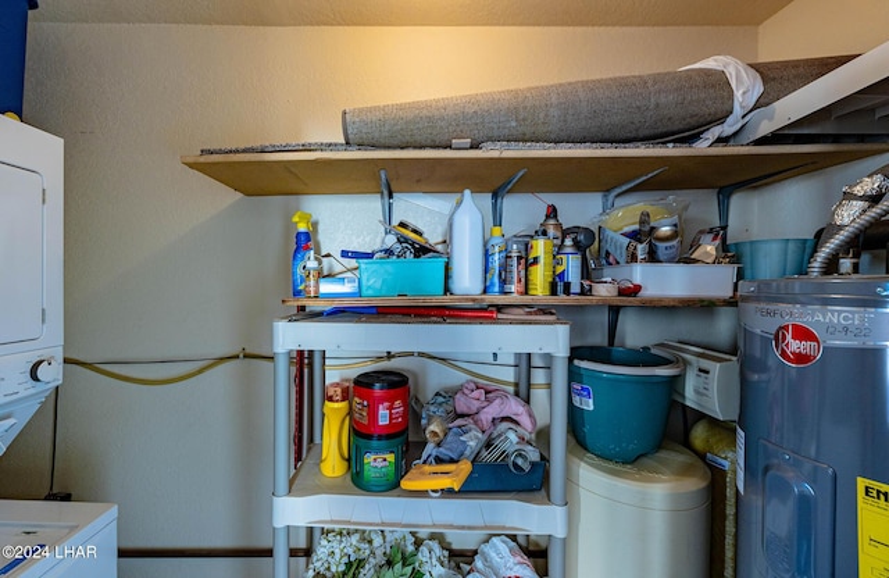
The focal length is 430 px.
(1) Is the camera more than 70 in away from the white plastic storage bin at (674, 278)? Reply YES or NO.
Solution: NO
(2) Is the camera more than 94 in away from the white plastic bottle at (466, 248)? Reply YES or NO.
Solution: NO
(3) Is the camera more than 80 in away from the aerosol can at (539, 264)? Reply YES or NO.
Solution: NO
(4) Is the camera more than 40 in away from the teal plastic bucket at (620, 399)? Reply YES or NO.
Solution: YES
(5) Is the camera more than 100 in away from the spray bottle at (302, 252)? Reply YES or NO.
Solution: NO
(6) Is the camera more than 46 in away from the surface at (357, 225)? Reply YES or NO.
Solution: YES
